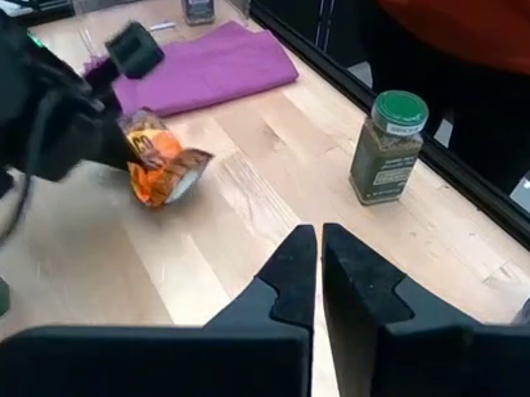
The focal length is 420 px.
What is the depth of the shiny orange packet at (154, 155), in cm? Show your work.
Real size ~ 6.2 cm
Edges: (133, 186), (171, 132)
Size in the image = sqrt((171 - 133)**2 + (186 - 132)**2) = 66 px
Depth = focal length * real size / size in the image = 420 * 6.2 / 66 = 39.5 cm
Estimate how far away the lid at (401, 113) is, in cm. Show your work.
Real size ~ 4.4 cm
Edges: (372, 113), (427, 113)
Size in the image = 427 - 372 = 55 px
Depth = focal length * real size / size in the image = 420 * 4.4 / 55 = 33.6 cm
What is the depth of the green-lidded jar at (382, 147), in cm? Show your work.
Real size ~ 5.4 cm
Edges: (358, 140), (417, 158)
Size in the image = sqrt((417 - 358)**2 + (158 - 140)**2) = 62 px
Depth = focal length * real size / size in the image = 420 * 5.4 / 62 = 36.6 cm
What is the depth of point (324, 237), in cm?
9.6
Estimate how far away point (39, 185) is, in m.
0.403
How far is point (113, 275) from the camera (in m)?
0.345
